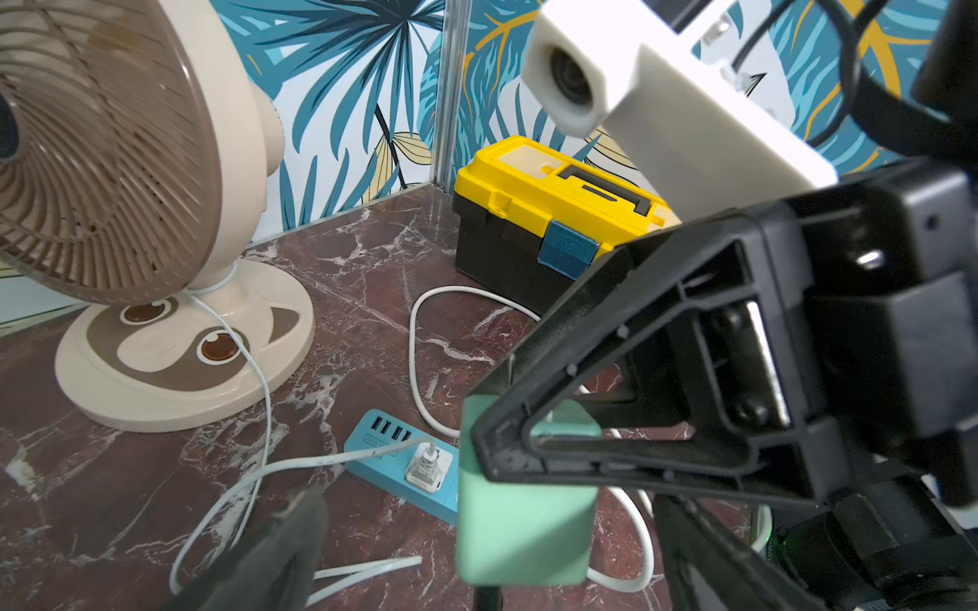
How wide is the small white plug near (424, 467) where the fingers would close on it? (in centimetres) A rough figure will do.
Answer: 3 cm or so.
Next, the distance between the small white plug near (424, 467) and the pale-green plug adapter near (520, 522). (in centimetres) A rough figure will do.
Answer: Approximately 24 cm.
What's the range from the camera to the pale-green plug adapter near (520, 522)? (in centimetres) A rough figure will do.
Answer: 10 cm from the camera.
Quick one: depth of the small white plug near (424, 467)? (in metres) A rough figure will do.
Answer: About 0.31 m from the camera.
